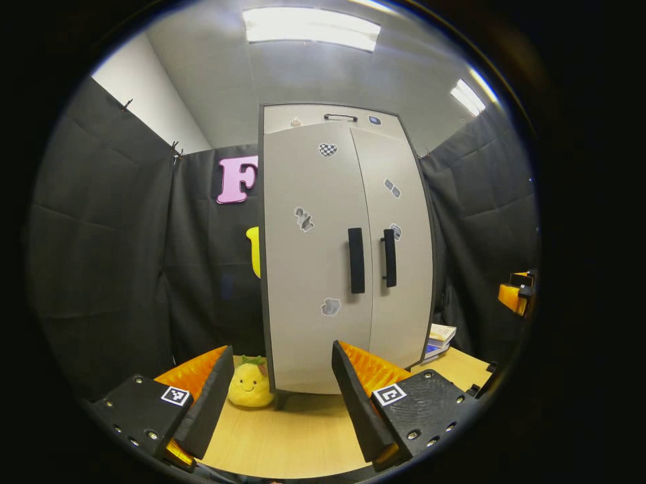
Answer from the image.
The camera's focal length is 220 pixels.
Query: How far back from the lens is the spot at (275,116)? Reply in plain English.
Result: Its depth is about 0.588 meters.
Query: Let me know how far beyond the spot at (315,261) the spot at (183,289) sits along the viewing direction. Reply in plain English.
Result: 0.545 meters farther.
Query: The spot at (424,160) — depth? Reply in plain English.
Result: Around 1.401 meters.
